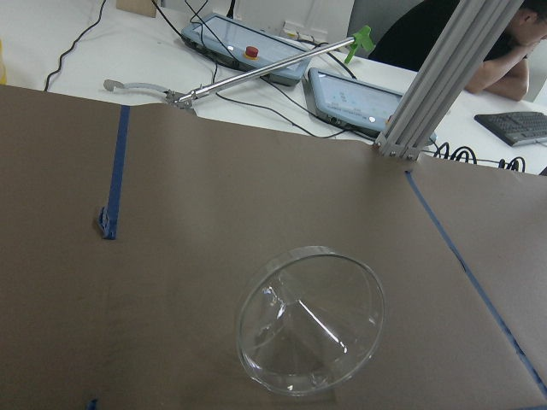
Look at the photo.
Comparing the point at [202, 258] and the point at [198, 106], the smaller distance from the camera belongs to the point at [202, 258].
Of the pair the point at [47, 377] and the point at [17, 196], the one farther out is the point at [17, 196].
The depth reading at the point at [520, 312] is 17.1 in.
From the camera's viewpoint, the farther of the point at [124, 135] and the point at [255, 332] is the point at [124, 135].
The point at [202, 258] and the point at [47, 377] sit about 5.8 in from each other.
